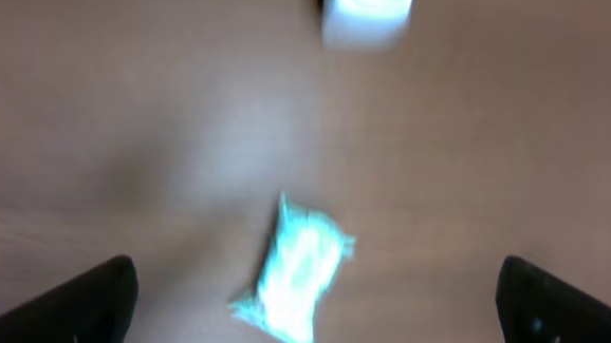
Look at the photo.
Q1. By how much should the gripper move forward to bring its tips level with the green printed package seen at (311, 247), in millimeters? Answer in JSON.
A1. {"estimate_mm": 170}

